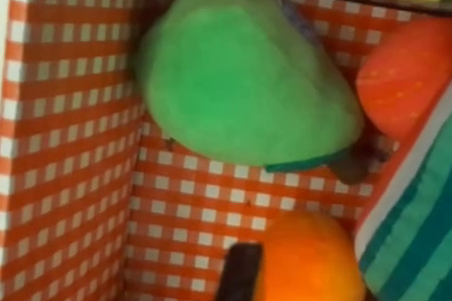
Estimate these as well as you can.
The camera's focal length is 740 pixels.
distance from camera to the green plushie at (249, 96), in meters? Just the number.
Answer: 0.242
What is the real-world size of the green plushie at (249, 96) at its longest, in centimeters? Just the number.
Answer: 8.2
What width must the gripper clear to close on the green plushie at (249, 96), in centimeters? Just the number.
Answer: 5.8
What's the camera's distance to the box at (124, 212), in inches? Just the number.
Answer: 12.0
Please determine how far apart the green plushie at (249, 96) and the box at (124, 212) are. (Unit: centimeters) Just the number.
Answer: 9.4
